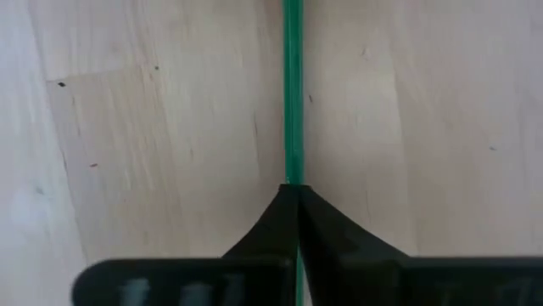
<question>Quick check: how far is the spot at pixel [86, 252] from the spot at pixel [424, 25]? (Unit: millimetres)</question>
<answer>~161 millimeters</answer>
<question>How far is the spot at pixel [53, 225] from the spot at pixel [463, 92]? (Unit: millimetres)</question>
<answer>~171 millimeters</answer>
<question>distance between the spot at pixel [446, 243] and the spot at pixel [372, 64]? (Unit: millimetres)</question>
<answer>~77 millimeters</answer>
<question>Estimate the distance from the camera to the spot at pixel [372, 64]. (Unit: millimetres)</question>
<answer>~103 millimeters</answer>
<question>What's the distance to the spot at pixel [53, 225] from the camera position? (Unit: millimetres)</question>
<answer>~111 millimeters</answer>
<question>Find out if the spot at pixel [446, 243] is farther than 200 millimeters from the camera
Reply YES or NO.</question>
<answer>NO</answer>
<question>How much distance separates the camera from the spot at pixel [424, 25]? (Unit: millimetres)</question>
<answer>~101 millimeters</answer>
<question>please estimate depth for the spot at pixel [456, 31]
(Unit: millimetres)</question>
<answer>~101 millimeters</answer>
